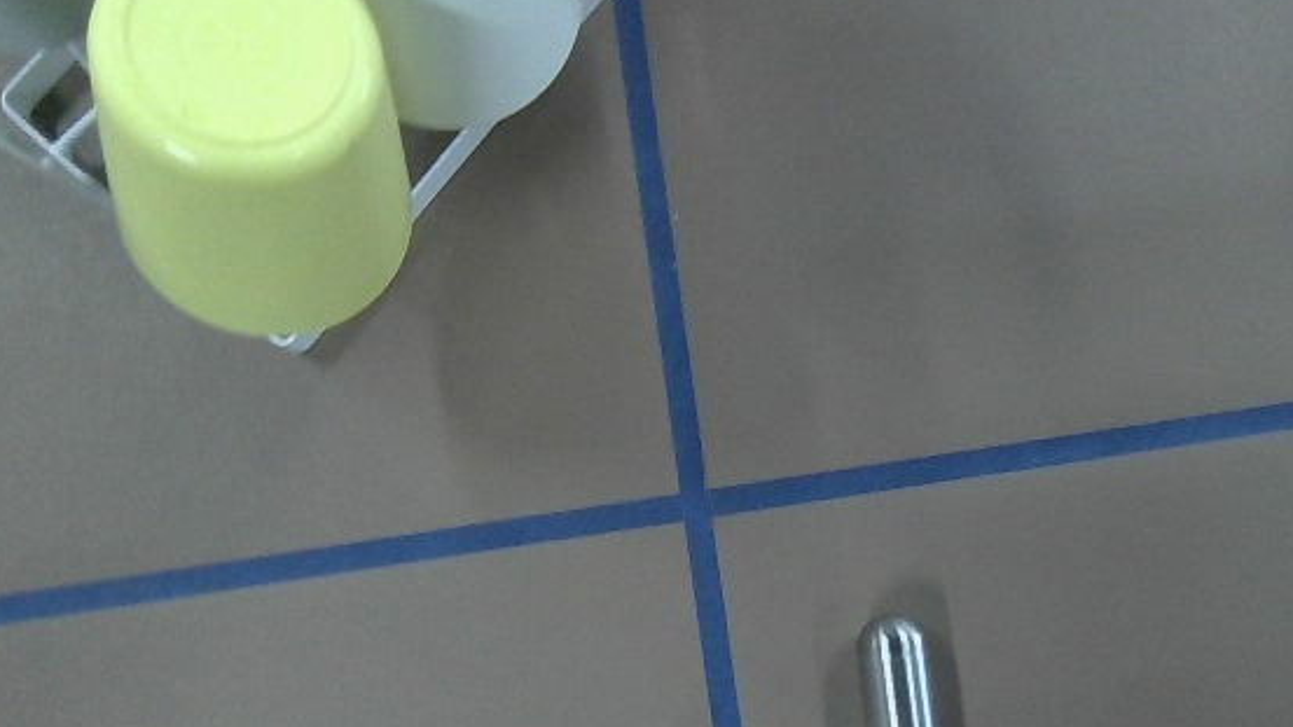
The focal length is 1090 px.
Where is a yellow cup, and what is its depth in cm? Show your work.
Pixel: (239, 80)
Edge pixels: (106, 154), (392, 104)
Size in the image = √((392 − 106)² + (154 − 104)²) = 290 px
Real size ≈ 6.2 cm
Distance = focal length × real size / size in the image = 1090 × 6.2 / 290 = 23.3 cm
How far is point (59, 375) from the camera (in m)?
0.376
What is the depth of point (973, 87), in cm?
39.0
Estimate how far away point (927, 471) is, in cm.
38.2
